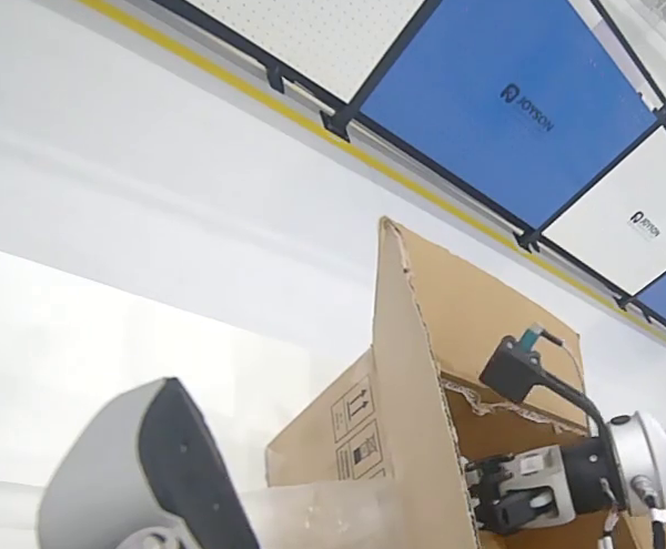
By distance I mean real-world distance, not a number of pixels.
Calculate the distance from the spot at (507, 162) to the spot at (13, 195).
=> Around 223.7 cm.
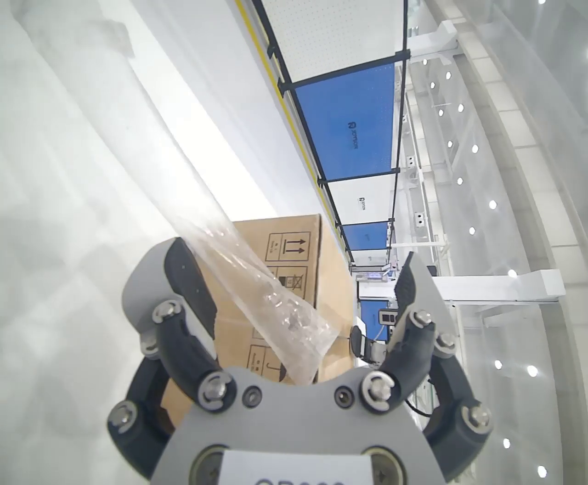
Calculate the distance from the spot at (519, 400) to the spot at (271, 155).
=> Around 651.6 cm.
